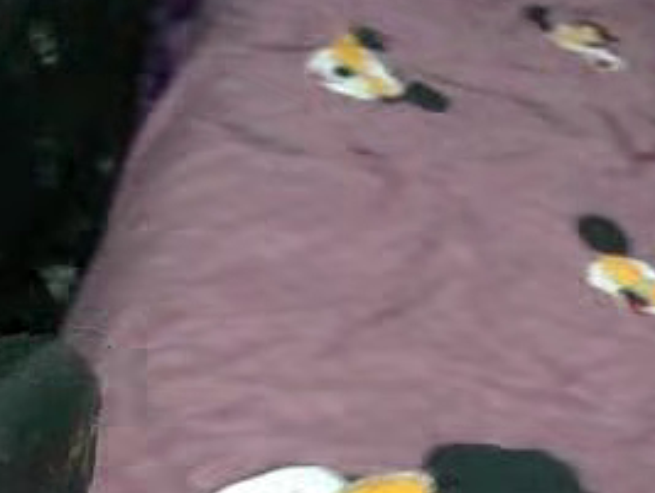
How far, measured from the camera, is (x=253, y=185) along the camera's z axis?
731 millimetres

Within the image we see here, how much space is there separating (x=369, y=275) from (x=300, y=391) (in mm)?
137

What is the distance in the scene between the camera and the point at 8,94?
1.012 meters

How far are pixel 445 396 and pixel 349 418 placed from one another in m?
0.069

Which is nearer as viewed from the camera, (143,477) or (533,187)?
(143,477)

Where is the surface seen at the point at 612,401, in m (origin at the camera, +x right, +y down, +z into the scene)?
(0.178, 0.097, 0.613)

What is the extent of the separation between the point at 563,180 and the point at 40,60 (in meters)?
0.544

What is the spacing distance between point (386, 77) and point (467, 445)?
0.468 metres

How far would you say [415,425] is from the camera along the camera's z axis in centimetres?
54.6

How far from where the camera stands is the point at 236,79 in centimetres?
86.5

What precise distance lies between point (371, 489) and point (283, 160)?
0.335 metres

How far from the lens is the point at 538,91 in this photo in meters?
0.984

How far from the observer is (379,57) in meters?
0.952

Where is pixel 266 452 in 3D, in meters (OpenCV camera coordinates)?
(-0.031, 0.105, 0.502)

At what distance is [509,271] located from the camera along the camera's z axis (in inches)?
28.08

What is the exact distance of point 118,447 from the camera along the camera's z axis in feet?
1.610

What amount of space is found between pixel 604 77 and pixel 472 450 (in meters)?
0.636

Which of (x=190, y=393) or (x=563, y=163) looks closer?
(x=190, y=393)

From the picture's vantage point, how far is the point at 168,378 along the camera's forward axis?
0.540 m

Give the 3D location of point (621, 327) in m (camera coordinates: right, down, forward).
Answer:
(0.206, 0.057, 0.692)
